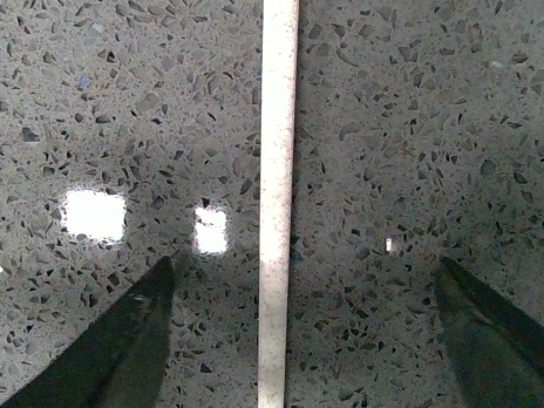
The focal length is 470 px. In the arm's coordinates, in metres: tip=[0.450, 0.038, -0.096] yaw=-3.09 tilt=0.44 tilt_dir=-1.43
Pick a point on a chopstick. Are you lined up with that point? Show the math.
Chopstick: pixel (279, 161)
Where the gripper would land: (293, 270)
Offset right in the picture: about -0.004 m
Offset up in the picture: about 0.023 m
Picture right, in the arm's axes = (cos(yaw), sin(yaw)) = (cos(-3.09), sin(-3.09)) = (-0.999, -0.052)
Picture up, in the arm's axes = (-sin(yaw), cos(yaw)) = (0.052, -0.999)
Move = offset right * picture right + offset up * picture up = -0.004 * (-0.999, -0.052) + 0.023 * (0.052, -0.999) = (0.005, -0.023) m
New position = tip + move = (0.450, 0.038) + (0.005, -0.023) = (0.455, 0.015) m
Length of the move = sqrt(0.005^2 + (-0.023)^2) = 0.024 m
Lined up (within 0.02 m)? 0.024 >= 0.02, so no
